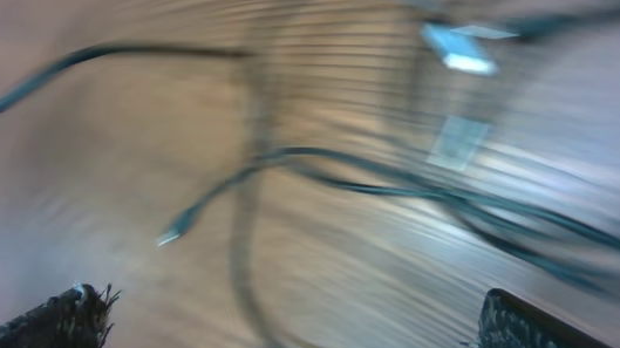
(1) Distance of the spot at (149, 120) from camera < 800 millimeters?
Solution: yes
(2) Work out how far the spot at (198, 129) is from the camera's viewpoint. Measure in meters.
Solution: 0.300 meters
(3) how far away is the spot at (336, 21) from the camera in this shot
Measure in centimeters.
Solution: 24.8 centimeters
